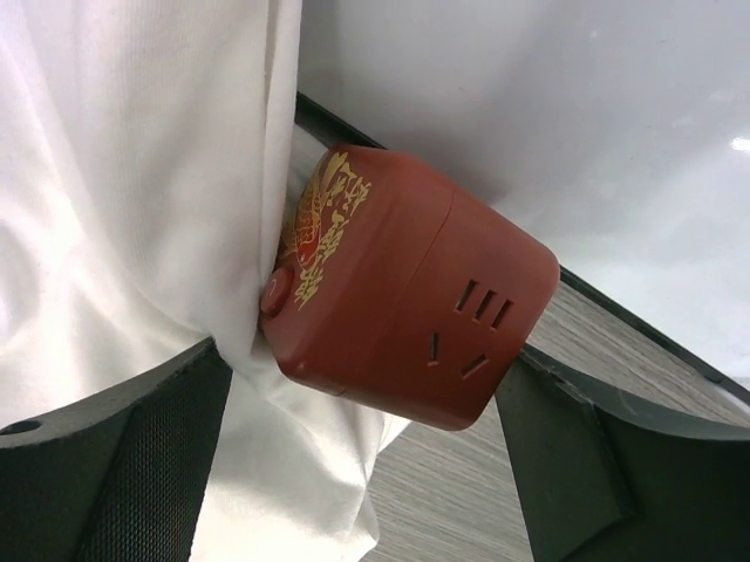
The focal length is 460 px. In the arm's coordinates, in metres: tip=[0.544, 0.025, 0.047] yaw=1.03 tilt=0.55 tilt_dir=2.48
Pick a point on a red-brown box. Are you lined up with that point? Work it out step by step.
Red-brown box: pixel (411, 305)
Where the gripper would land: (365, 339)
Offset right in the picture: about 0.009 m
Offset up in the picture: about 0.026 m
Picture right, in the arm's axes = (cos(yaw), sin(yaw)) = (cos(1.03), sin(1.03)) = (0.515, 0.857)
Picture up, in the arm's axes = (-sin(yaw), cos(yaw)) = (-0.857, 0.515)
Move = offset right * picture right + offset up * picture up = 0.009 * (0.515, 0.857) + 0.026 * (-0.857, 0.515) = (-0.018, 0.021) m
New position = tip + move = (0.544, 0.025) + (-0.018, 0.021) = (0.526, 0.046) m
Length of the move = sqrt((-0.018)^2 + 0.021^2) = 0.028 m
Lined up (within 0.02 m)? 0.028 >= 0.02, so no
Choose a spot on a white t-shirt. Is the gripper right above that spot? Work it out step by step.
White t-shirt: pixel (129, 199)
Where the gripper would land: (365, 339)
Offset right in the picture: about -0.062 m
Offset up in the picture: about 0.048 m
Picture right, in the arm's axes = (cos(yaw), sin(yaw)) = (cos(1.03), sin(1.03)) = (0.515, 0.857)
Picture up, in the arm's axes = (-sin(yaw), cos(yaw)) = (-0.857, 0.515)
Move = offset right * picture right + offset up * picture up = -0.062 * (0.515, 0.857) + 0.048 * (-0.857, 0.515) = (-0.073, -0.028) m
New position = tip + move = (0.544, 0.025) + (-0.073, -0.028) = (0.471, -0.003) m
Length of the move = sqrt((-0.073)^2 + (-0.028)^2) = 0.078 m
Lined up (within 0.02 m)? 0.078 >= 0.02, so no
